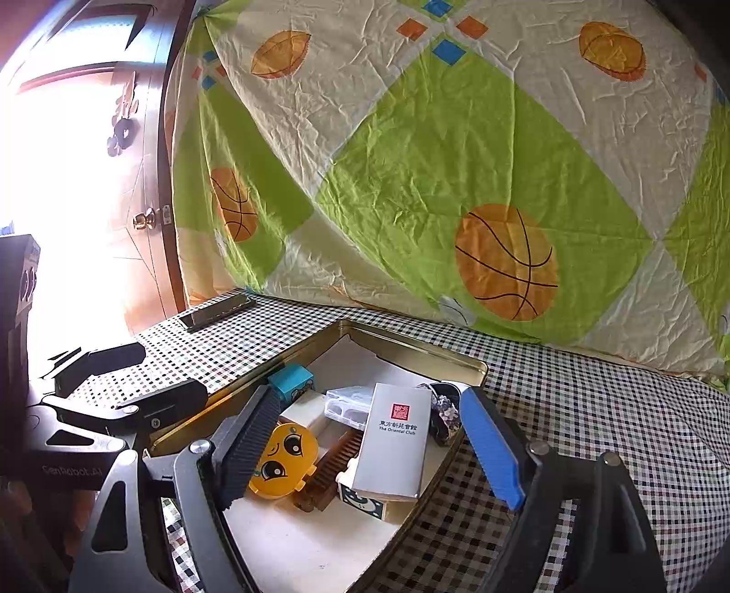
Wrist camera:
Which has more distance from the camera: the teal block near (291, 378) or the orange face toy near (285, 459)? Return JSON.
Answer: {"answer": "teal block"}
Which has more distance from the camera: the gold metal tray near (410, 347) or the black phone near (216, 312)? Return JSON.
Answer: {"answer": "black phone"}
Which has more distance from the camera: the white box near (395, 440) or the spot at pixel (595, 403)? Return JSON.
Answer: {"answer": "spot at pixel (595, 403)"}
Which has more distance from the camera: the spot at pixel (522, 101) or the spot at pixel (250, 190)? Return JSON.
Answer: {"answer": "spot at pixel (250, 190)"}
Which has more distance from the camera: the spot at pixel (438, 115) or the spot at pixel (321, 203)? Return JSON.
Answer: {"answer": "spot at pixel (321, 203)"}
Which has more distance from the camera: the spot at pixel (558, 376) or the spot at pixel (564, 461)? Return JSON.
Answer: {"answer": "spot at pixel (558, 376)"}
